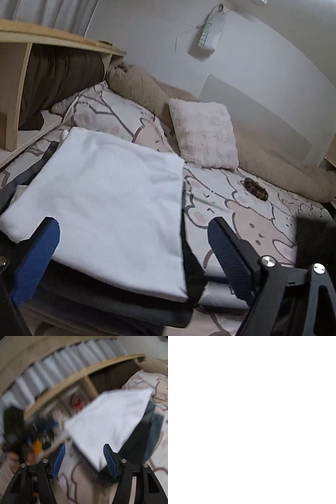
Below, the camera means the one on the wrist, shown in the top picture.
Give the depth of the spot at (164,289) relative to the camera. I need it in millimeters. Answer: 197 millimeters
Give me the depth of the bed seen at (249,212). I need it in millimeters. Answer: 773 millimeters
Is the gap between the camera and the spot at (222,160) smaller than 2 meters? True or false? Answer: True
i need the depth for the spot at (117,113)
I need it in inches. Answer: 28.4 inches
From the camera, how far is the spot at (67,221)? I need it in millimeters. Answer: 177 millimeters
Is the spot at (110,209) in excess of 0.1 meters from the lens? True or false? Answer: True
